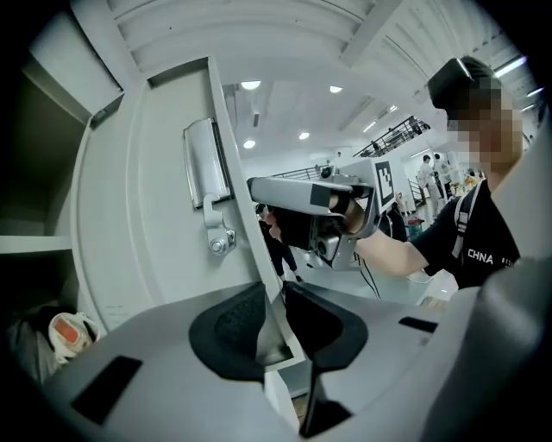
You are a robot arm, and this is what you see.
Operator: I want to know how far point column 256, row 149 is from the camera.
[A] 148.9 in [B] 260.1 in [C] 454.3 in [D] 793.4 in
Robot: B
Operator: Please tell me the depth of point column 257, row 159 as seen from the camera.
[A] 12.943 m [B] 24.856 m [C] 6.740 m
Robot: C
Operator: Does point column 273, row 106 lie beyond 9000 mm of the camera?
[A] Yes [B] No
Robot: B
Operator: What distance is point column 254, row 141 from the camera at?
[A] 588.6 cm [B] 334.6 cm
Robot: A
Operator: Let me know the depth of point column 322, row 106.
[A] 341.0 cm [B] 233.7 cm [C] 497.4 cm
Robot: C
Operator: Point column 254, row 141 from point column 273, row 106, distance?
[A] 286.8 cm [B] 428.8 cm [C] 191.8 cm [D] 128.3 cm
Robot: C
